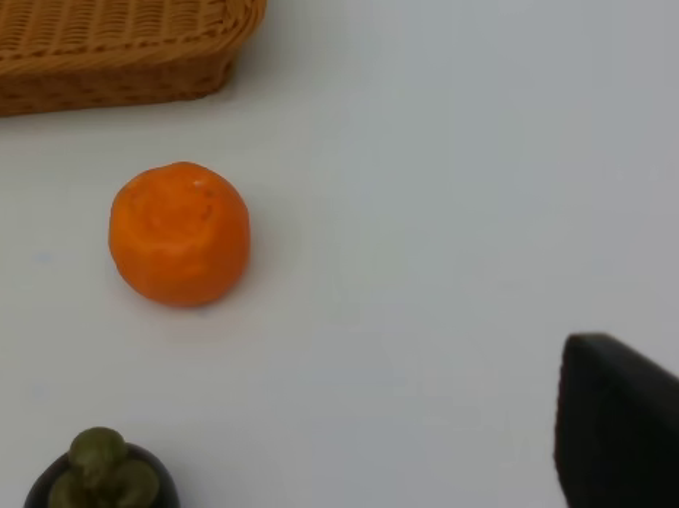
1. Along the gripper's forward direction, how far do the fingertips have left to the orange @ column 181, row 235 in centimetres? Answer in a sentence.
The gripper's remaining advance to be level with the orange @ column 181, row 235 is 27.3cm.
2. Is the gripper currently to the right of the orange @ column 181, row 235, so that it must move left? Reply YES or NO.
YES
